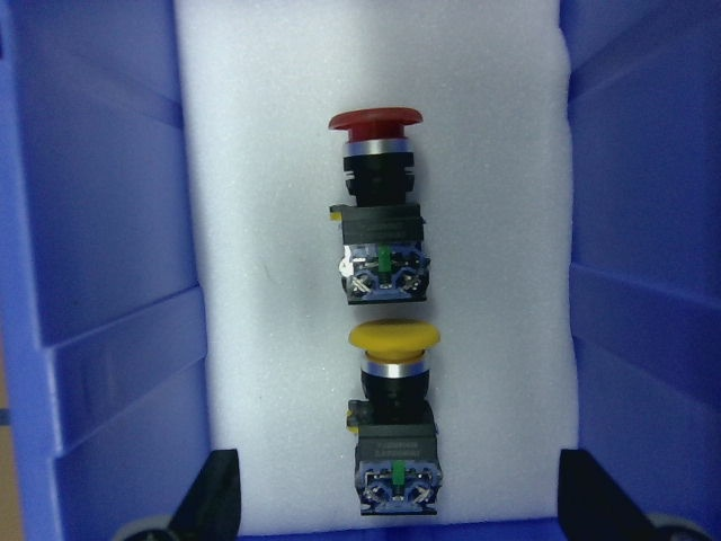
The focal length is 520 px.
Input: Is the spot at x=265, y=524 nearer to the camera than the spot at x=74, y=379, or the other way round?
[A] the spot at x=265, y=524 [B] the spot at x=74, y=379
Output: B
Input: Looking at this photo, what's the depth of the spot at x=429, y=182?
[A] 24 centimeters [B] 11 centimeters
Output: A
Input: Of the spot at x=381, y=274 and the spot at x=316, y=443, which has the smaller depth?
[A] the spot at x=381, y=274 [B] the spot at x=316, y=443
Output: A
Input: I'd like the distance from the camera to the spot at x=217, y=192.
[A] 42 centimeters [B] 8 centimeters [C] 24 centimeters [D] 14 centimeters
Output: C
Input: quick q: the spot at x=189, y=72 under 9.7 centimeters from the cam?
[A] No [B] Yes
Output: A
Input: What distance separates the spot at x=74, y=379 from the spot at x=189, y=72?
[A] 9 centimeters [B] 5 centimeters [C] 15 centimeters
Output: C
